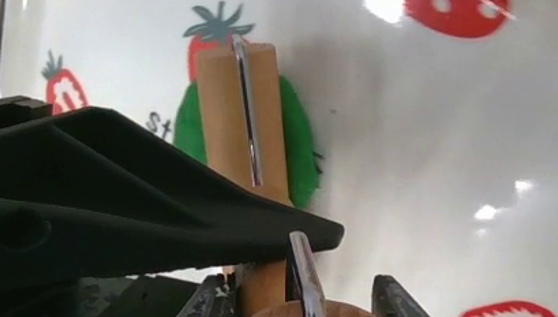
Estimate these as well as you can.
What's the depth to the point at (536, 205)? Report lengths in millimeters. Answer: That's 186 millimeters.
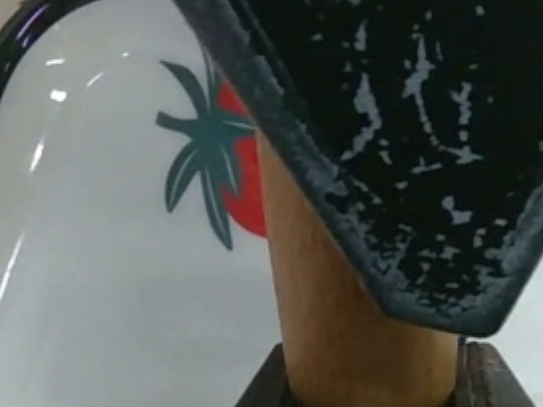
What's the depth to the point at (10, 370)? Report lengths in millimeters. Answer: That's 239 millimeters.
